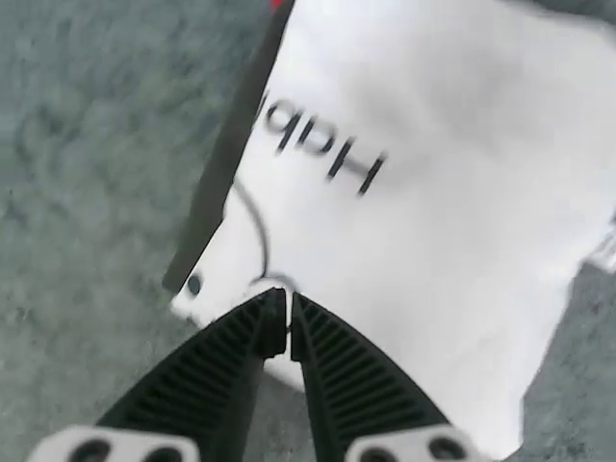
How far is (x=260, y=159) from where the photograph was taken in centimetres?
17.2

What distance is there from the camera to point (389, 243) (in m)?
0.171

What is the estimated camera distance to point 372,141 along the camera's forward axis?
0.542ft

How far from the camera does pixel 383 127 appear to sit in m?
0.164

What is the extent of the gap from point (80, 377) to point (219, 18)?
0.207m

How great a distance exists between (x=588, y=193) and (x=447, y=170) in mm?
50

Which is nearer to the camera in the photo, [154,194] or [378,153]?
[378,153]

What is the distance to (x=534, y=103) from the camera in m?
0.155

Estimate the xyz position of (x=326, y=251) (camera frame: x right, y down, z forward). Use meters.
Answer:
(0.009, 0.010, 0.174)

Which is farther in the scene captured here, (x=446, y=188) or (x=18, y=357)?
(x=18, y=357)

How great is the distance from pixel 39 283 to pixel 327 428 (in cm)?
21.0

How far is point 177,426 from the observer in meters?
0.080

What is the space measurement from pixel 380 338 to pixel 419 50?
109 mm

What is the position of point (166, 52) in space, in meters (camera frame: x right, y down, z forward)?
(-0.066, -0.084, 0.209)

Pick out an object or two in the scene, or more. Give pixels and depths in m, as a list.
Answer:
- white shirt [415, 174]: 0.166 m

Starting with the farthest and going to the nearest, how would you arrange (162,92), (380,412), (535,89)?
(162,92) → (535,89) → (380,412)

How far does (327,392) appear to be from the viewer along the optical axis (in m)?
0.092

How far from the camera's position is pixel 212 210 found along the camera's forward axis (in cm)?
18.7
